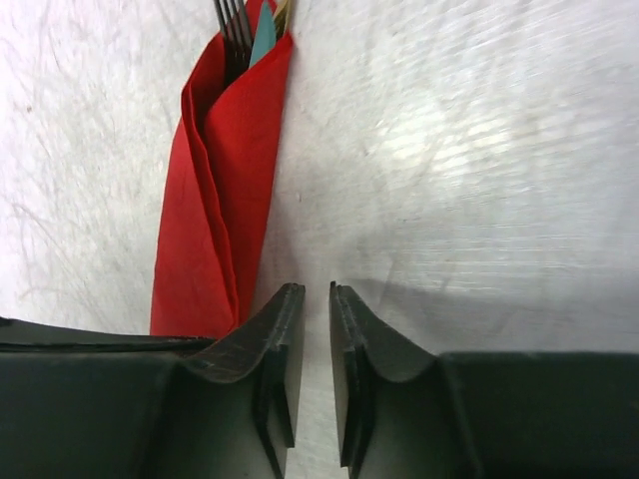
Out of the point at (433,220) and the point at (367,347), the one further from the camera is the point at (433,220).
Out of the point at (180,26) and the point at (227,253), the one further from the camera is the point at (180,26).
Out of the point at (273,176) and the point at (41,288), the one further from the camera is the point at (41,288).
The image puts the point at (595,146) at a depth of 4.3 in.
The point at (433,220) and the point at (367,347) sit about 2.8 in from each other.
